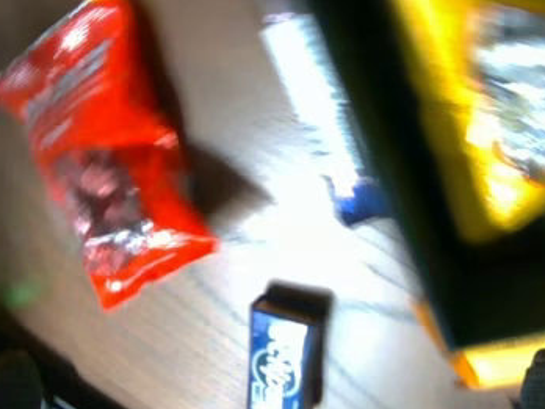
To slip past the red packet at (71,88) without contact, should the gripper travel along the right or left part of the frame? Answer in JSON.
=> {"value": "right"}
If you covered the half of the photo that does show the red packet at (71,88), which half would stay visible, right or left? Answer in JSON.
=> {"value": "right"}
